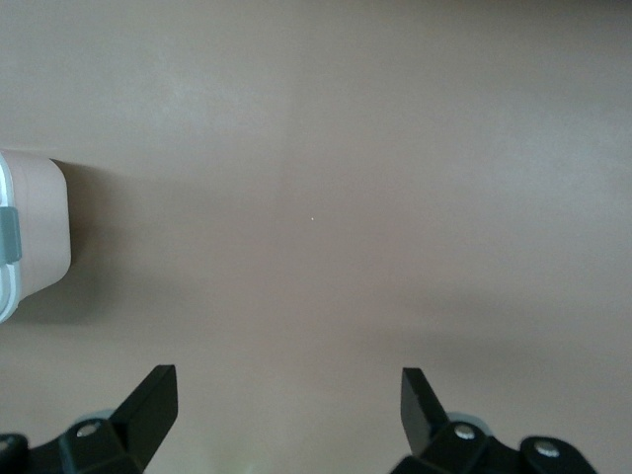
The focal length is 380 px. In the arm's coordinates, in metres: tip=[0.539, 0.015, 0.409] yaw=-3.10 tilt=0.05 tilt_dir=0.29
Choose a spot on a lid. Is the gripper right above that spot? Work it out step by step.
Lid: at (10, 224)
Going straight down, the gripper lands at: (322, 243)
Offset right in the image ≈ -0.338 m
Offset up in the image ≈ 0.047 m
Image right, in the arm's axes = (cos(yaw), sin(yaw)) = (cos(-3.10), sin(-3.10)) = (-0.999, -0.042)
Image up, in the arm's axes = (-sin(yaw), cos(yaw)) = (0.042, -0.999)
Move = offset right × image right + offset up × image up = -0.338 × (-0.999, -0.042) + 0.047 × (0.042, -0.999) = (0.340, -0.033) m
Target = tip + move = (0.539, 0.015) + (0.340, -0.033) = (0.879, -0.018) m
Distance to move = √(0.340² + (-0.033)²) = 0.342 m
Lined up (within 0.02 m)? 0.342 ≥ 0.02, so no
